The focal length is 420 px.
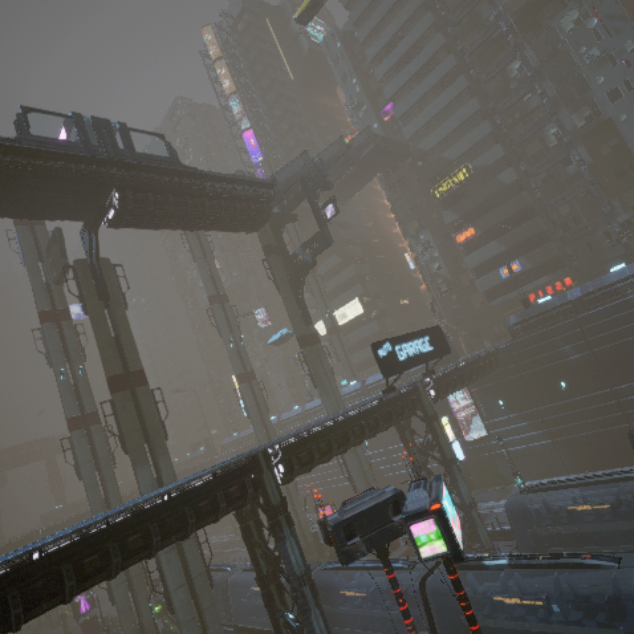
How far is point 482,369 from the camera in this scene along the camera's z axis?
1361 inches

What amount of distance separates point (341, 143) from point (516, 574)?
129ft

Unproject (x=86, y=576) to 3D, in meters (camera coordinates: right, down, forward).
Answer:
(-7.21, 8.17, 13.64)

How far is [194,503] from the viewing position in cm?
1685

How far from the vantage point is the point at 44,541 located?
1340cm

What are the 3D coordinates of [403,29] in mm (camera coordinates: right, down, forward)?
(10593, -34605, 50968)

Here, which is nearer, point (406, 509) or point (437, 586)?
point (406, 509)

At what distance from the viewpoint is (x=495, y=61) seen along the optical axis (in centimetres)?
4896

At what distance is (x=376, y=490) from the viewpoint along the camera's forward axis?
13.9 m

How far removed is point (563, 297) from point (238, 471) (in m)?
29.8

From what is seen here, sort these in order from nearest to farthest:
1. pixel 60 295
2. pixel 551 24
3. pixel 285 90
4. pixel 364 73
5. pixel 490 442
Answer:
pixel 60 295
pixel 490 442
pixel 551 24
pixel 364 73
pixel 285 90

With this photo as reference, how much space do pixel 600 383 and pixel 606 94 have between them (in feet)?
93.1

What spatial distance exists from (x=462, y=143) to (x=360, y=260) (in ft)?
76.6

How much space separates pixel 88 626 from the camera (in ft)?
139

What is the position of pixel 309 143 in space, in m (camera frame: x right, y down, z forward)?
(-1.02, -28.36, 69.85)

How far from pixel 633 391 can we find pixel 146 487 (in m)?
34.3

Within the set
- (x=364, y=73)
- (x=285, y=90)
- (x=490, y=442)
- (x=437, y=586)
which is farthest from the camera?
(x=285, y=90)

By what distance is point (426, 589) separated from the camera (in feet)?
55.6

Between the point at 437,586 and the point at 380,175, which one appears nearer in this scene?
the point at 437,586

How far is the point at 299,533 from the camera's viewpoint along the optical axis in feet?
135

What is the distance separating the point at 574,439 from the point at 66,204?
40423 mm

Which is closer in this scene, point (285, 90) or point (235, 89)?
point (285, 90)

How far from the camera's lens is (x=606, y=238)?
138ft
